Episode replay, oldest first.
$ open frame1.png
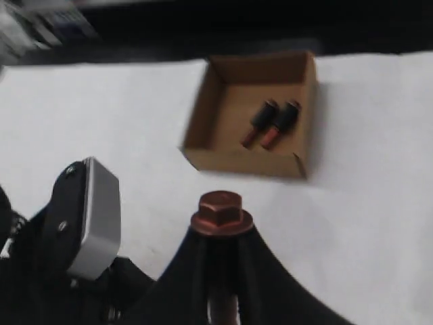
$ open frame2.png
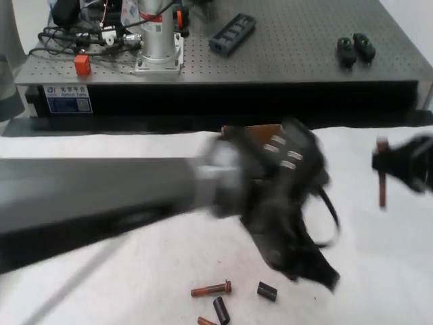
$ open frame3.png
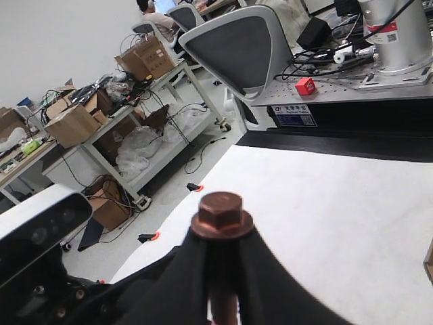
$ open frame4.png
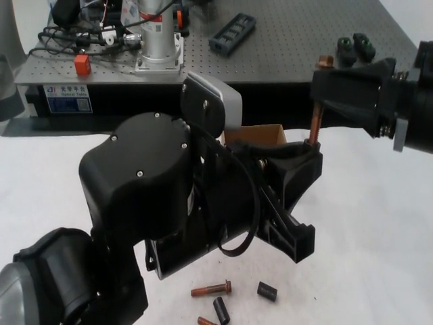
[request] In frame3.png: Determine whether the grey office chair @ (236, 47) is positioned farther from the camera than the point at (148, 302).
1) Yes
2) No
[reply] 1
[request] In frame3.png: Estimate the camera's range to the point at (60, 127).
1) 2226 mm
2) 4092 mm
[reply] 1
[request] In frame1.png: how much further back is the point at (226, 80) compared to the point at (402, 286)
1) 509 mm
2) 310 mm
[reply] 2
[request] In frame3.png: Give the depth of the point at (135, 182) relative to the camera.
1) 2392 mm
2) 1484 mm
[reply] 1
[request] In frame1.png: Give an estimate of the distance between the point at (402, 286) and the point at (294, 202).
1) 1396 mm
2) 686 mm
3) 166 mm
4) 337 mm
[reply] 3
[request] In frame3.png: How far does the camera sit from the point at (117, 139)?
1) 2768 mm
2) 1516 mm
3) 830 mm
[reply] 1
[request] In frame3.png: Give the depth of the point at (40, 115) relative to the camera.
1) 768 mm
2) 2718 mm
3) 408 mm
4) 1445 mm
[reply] 2
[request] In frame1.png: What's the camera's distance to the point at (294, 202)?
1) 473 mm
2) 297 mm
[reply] 1
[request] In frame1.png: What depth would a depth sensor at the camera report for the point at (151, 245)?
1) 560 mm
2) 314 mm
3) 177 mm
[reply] 1
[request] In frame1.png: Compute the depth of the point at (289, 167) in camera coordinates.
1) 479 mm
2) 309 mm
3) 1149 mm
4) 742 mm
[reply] 1
